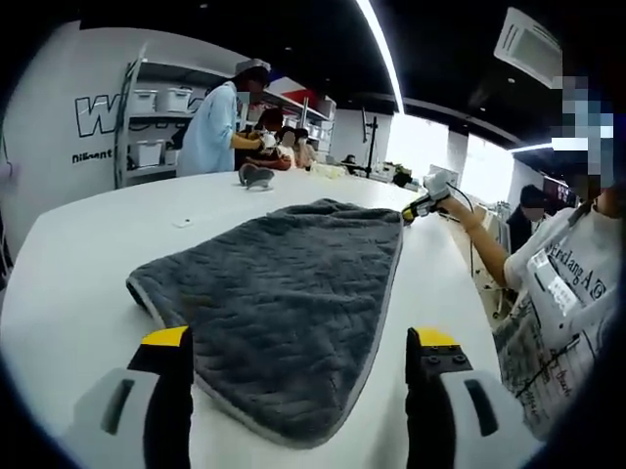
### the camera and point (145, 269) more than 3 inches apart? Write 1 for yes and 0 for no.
1

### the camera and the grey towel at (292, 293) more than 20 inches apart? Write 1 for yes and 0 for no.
0

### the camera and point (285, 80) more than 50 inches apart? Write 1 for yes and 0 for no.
1

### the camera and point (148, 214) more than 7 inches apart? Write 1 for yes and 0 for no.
1

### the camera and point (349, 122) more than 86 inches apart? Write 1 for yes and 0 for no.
1

